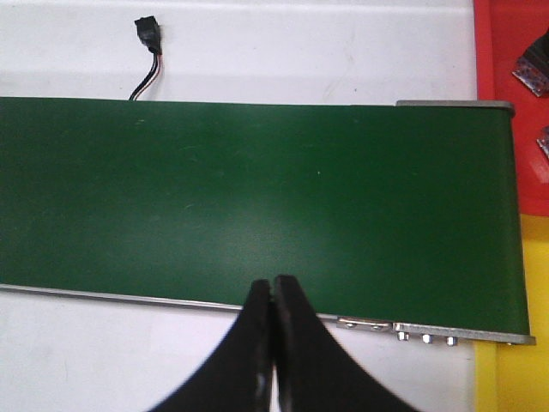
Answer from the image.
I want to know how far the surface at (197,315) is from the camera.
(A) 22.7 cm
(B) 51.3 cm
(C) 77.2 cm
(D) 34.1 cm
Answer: (D)
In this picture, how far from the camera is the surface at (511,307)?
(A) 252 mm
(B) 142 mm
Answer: (A)
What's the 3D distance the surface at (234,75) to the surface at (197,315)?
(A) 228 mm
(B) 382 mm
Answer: (A)
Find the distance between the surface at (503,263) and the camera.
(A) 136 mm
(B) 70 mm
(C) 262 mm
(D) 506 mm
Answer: (C)
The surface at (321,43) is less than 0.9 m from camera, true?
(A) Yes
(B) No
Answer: (A)
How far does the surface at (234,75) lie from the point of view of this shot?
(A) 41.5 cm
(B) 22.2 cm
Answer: (A)
